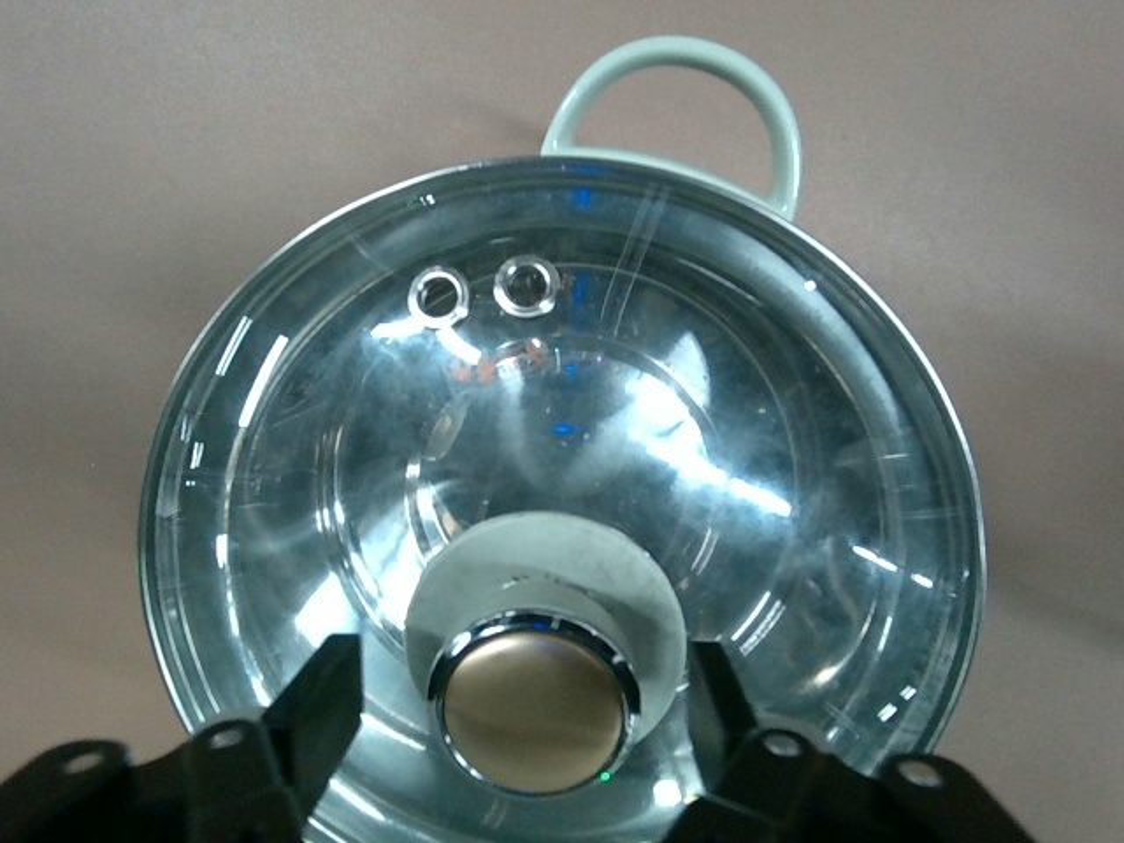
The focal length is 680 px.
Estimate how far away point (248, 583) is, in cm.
20.0
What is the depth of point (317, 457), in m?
0.199
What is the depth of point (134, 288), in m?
0.317
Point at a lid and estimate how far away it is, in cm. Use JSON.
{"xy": [562, 424], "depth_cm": 20.0}
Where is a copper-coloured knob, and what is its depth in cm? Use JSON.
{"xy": [536, 708], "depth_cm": 13.7}
